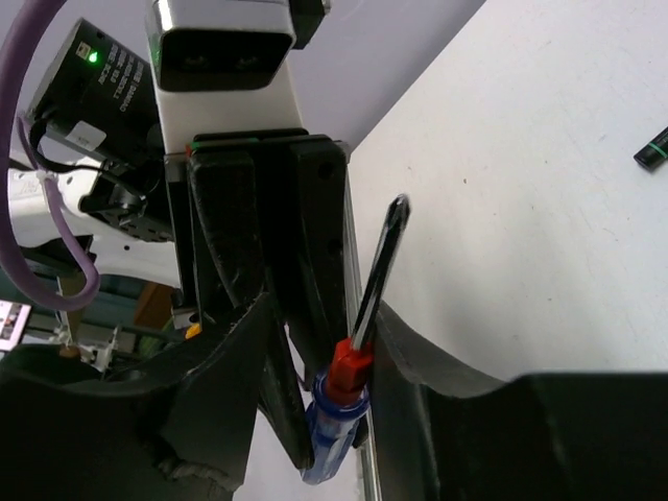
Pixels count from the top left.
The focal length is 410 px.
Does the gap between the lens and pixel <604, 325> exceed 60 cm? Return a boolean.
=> False
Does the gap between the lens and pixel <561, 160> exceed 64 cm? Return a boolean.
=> False
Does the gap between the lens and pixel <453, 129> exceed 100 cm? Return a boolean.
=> False
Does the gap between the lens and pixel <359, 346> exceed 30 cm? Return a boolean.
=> False
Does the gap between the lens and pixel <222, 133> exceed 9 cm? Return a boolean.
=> True
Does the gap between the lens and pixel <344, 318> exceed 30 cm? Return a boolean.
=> False
